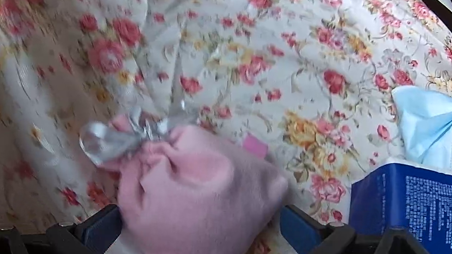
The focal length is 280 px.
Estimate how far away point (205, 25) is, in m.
0.211
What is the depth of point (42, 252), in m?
0.077
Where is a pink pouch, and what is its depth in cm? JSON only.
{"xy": [199, 195], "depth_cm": 12.3}
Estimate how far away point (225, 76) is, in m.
0.197
